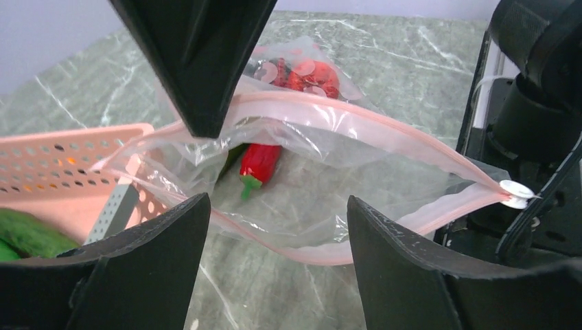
Q1. How far do I need to slide sideways to line up with the basket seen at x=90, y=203? (Unit: millimetres) Return JSON. Positive means left.
A1. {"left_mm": 202}

Q2. If the end effector travels 200 mm straight along where it's pointed, does it stop short of the basket? Return JSON.
A2. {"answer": false}

